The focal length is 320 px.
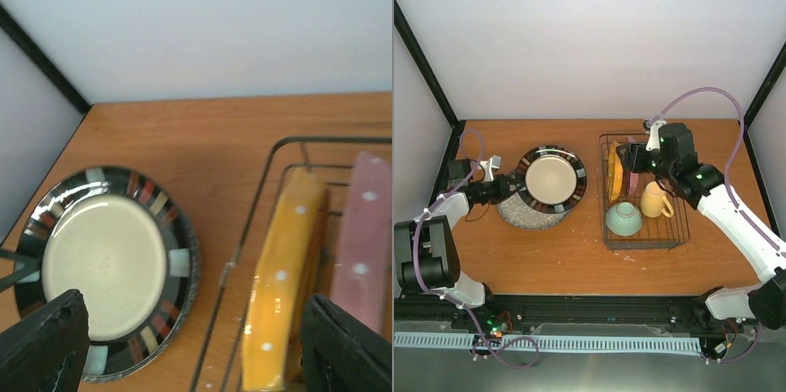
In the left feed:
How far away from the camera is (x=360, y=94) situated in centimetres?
48.0

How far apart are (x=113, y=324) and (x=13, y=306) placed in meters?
0.290

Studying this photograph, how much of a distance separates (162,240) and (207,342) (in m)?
0.132

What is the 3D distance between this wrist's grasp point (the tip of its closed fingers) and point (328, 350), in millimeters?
38

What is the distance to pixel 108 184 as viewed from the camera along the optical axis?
381 millimetres

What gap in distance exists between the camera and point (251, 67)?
1.733 ft

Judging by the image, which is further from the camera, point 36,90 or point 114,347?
point 36,90

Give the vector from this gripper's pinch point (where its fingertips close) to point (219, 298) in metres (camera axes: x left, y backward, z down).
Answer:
(-0.029, -0.295, 0.093)

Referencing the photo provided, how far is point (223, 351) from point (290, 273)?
212mm

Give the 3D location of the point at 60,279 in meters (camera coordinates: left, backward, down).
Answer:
(0.160, -0.375, 0.099)

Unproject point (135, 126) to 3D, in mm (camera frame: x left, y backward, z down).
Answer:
(128, -670, -147)

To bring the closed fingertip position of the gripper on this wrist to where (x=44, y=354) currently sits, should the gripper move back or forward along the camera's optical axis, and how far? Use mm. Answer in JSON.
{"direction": "back", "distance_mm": 28}

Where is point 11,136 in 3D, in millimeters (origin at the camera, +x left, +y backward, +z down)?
(414, -705, -135)

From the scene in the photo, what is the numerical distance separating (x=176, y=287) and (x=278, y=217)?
17.7cm

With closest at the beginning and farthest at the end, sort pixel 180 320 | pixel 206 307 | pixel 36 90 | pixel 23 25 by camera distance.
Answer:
pixel 180 320 < pixel 206 307 < pixel 23 25 < pixel 36 90

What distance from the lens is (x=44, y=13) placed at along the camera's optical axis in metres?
0.601

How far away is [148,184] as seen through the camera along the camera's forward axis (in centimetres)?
36.6

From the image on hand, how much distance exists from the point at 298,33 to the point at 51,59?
55.8 cm

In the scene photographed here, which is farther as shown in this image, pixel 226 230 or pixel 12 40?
pixel 12 40

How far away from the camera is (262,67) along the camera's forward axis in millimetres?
519

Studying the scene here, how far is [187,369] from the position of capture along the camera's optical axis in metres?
0.373

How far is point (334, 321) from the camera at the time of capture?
7.3 cm

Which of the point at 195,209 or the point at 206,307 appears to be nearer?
the point at 206,307

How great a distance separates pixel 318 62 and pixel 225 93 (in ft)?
0.590

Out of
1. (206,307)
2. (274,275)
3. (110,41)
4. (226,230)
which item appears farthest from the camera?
(110,41)

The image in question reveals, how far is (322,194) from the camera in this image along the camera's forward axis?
0.242 metres

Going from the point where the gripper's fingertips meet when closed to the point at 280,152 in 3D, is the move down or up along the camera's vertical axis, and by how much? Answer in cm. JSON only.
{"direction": "up", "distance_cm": 9.8}
